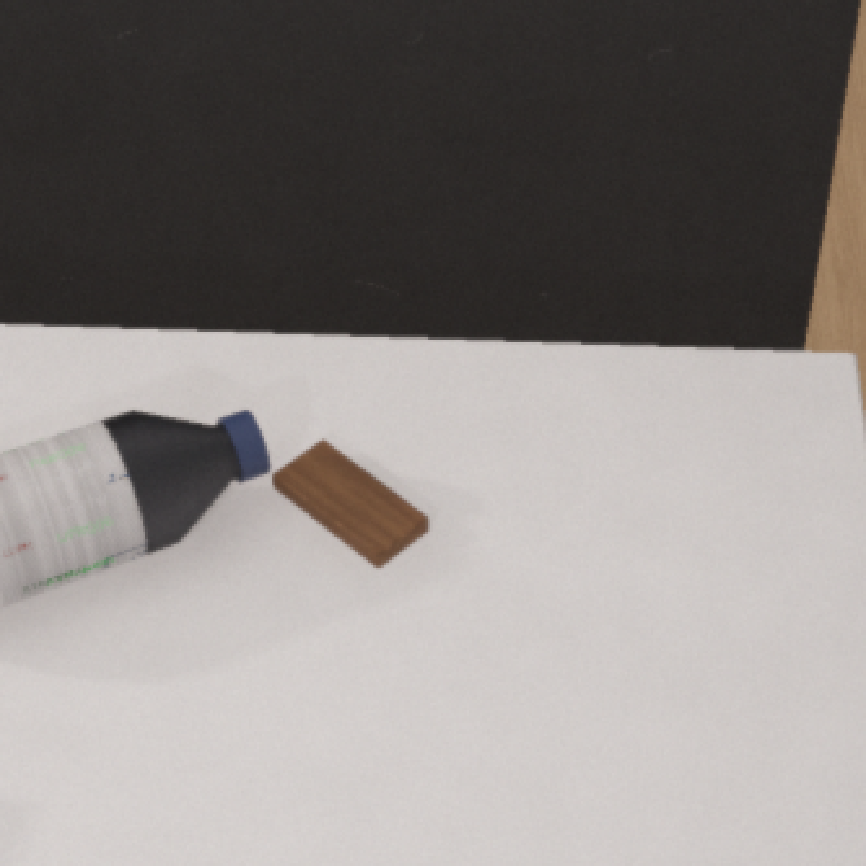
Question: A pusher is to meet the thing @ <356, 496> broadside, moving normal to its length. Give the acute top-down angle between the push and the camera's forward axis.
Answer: 45 degrees

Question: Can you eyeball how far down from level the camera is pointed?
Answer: 46 degrees

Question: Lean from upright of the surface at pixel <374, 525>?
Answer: 90 degrees

